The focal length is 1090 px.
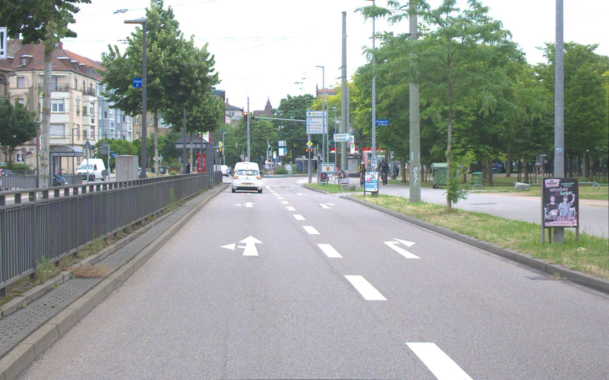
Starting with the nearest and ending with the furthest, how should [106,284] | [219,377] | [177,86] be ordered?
[219,377], [106,284], [177,86]

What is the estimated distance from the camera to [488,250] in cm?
1970

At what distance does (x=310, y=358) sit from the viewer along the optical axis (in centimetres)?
833

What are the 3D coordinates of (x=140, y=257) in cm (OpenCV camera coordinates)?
(-235, 103, 1576)

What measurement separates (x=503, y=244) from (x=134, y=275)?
8.26m

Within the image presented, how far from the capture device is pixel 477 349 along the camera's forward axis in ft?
29.7

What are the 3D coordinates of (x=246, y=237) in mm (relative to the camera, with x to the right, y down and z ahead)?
(-1104, 1026, 21640)

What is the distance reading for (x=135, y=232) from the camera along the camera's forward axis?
19.2 metres

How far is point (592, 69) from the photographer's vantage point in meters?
67.6

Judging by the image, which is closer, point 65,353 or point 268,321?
point 65,353

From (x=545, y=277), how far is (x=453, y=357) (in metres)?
7.01

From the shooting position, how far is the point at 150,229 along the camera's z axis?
2073 cm

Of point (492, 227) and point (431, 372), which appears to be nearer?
point (431, 372)

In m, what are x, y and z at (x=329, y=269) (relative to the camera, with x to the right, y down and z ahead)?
(0.39, 1.20, 15.70)

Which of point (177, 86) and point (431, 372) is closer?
point (431, 372)

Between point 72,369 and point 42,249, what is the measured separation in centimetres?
380

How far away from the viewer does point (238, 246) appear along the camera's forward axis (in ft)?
63.5

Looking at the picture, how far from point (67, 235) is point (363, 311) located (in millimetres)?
3764

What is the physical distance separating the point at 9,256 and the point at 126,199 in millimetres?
8627

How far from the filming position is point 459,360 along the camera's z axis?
846 centimetres

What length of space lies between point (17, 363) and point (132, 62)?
27.4 m

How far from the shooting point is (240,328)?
32.2ft

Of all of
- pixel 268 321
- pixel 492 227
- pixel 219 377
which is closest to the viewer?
pixel 219 377
